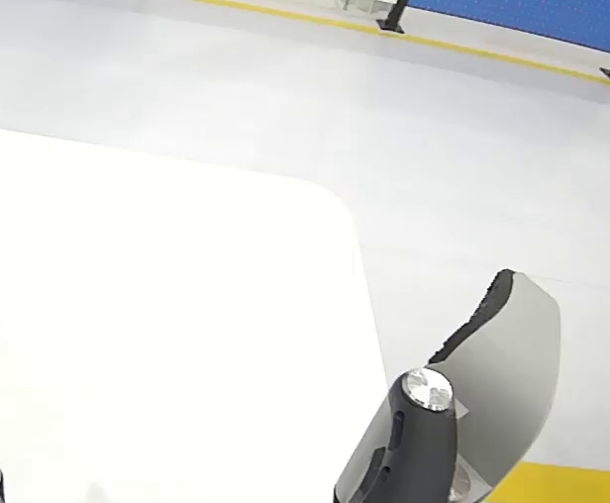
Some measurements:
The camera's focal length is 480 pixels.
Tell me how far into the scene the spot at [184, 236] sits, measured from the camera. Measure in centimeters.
approx. 37.7 centimeters
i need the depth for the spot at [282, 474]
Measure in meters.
approx. 0.275 meters
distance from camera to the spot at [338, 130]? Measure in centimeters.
approx. 194.7 centimeters
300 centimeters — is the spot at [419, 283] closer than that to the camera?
yes
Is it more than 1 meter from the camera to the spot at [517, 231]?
yes
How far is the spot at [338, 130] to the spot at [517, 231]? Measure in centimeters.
approx. 74.5 centimeters
